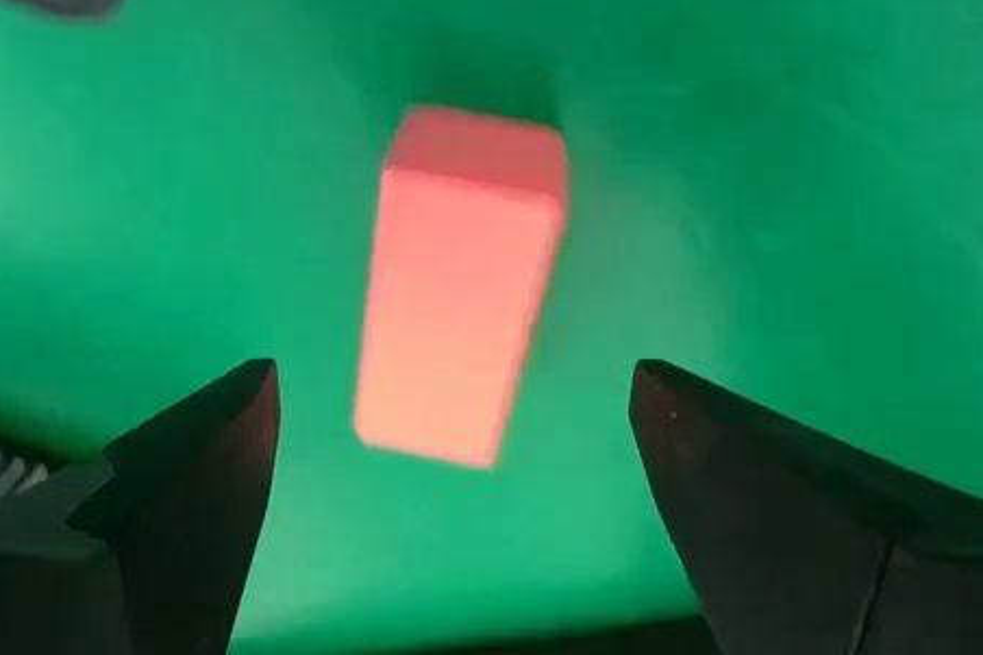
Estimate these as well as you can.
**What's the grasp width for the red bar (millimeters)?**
Somewhere near 31 millimetres.

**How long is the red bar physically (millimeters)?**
About 70 millimetres, I think.

